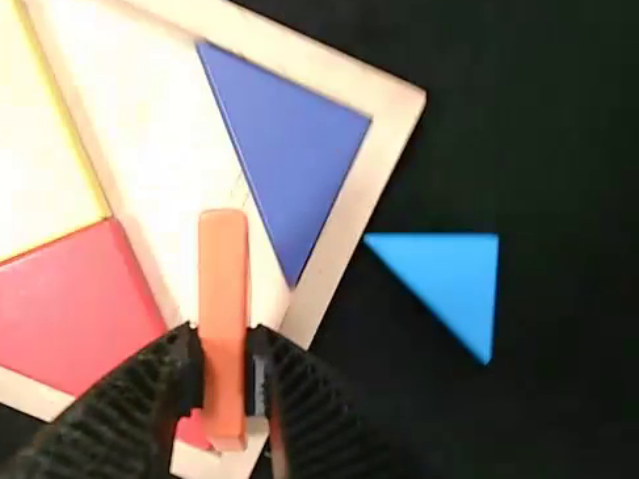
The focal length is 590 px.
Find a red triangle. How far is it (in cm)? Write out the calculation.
Pixel: (55, 315)
Endpoints: (2, 263), (53, 387)
Size in the image = sqrt((53 - 2)^2 + (387 - 263)^2) = 134 px
Physical size ≈ 3.7 cm
Distance = focal length * physical size / size in the image = 590 * 3.7 / 134 = 16.3 cm
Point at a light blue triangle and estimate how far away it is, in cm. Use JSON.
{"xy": [441, 281], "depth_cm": 15.7}
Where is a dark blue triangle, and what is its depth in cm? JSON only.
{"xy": [284, 137], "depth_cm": 15.3}
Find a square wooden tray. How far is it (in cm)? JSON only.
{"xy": [385, 103], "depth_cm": 15.3}
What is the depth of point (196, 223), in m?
0.16
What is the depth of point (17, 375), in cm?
16.6
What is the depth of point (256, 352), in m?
0.13
